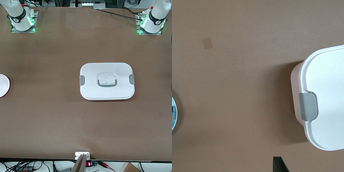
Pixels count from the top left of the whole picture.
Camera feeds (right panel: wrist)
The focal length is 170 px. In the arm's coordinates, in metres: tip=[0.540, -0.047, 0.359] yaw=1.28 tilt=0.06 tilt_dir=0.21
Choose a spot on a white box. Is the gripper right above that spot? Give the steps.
White box: pixel (339, 102)
Where the gripper would land: (227, 99)
Error right in the image ≈ 0.255 m
Error up in the image ≈ 0.010 m
Image right, in the arm's axes = (cos(yaw), sin(yaw)) = (cos(1.28), sin(1.28)) = (0.287, 0.958)
Image up, in the arm's axes = (-sin(yaw), cos(yaw)) = (-0.958, 0.287)
Move = error right × image right + error up × image up = 0.255 × (0.287, 0.958) + 0.010 × (-0.958, 0.287) = (0.064, 0.247) m
New position = tip + move = (0.540, -0.047) + (0.064, 0.247) = (0.604, 0.200) m
Distance to move = √(0.064² + 0.247²) = 0.255 m
Lined up (within 0.02 m)? 0.255 ≥ 0.02, so no
